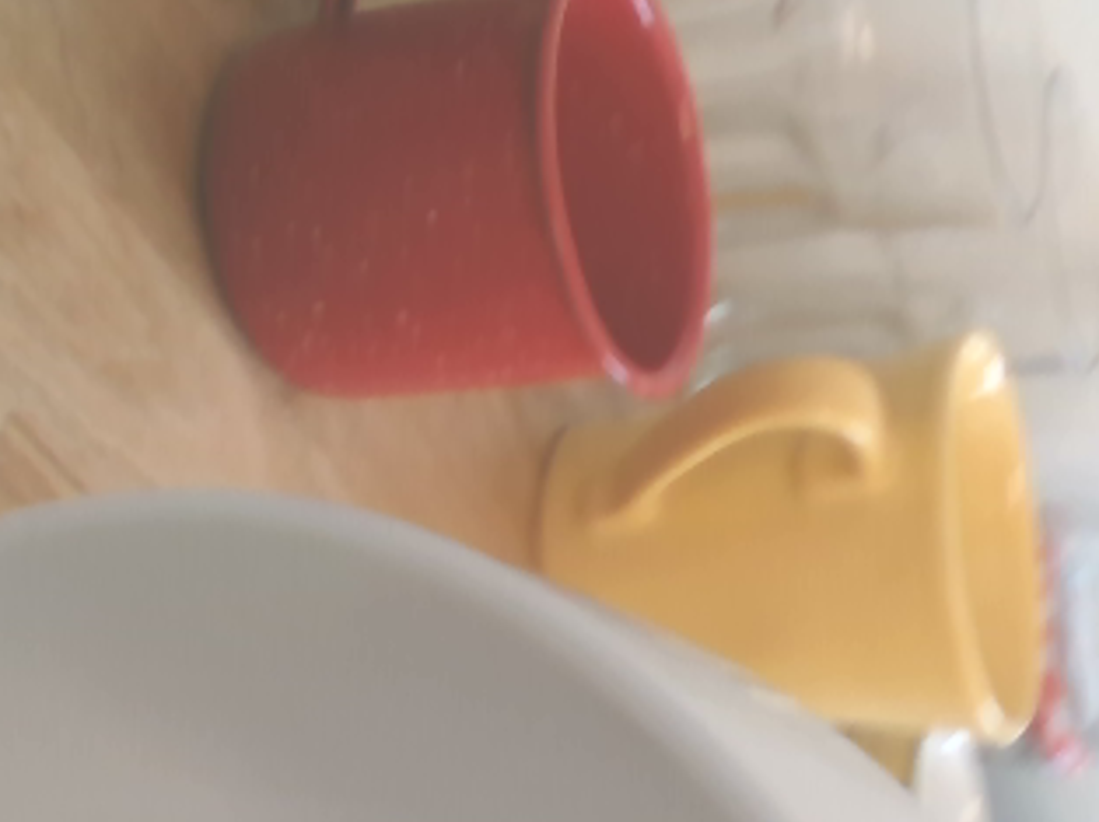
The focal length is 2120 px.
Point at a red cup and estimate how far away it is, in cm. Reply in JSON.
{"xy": [453, 187], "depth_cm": 37.7}
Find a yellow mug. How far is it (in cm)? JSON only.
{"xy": [824, 519], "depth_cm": 49.2}
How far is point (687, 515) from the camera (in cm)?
51.5
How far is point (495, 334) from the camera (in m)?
0.390
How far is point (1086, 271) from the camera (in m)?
0.598
